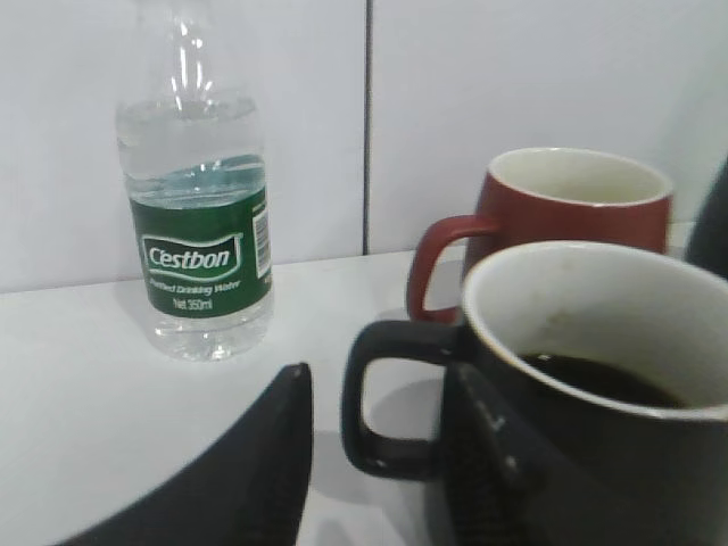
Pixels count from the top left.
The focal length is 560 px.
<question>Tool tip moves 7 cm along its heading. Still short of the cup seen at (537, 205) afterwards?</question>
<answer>yes</answer>
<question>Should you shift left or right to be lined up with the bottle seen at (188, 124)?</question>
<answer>left</answer>
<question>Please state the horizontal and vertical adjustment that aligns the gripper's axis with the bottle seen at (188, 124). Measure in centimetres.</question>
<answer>left by 7.2 cm; up by 4.3 cm</answer>
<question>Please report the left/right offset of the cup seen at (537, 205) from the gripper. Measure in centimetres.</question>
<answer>right by 6.6 cm</answer>
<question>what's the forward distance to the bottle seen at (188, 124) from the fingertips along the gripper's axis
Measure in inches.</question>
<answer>4.8 in</answer>
